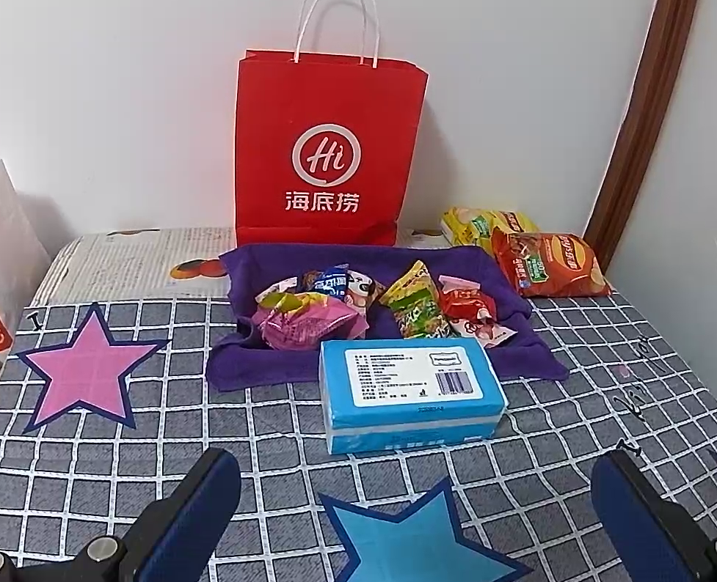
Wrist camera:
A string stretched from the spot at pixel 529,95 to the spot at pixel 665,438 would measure 568 mm.
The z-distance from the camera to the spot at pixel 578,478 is 366 mm.
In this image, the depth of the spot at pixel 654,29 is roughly 598 mm.
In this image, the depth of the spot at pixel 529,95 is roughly 666 mm.
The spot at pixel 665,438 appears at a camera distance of 405 mm.
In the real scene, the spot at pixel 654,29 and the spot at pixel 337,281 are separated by 749 mm, point to point.
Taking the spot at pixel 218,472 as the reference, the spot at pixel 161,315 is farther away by 392 mm.
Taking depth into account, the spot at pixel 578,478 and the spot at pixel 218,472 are 386 mm apart.
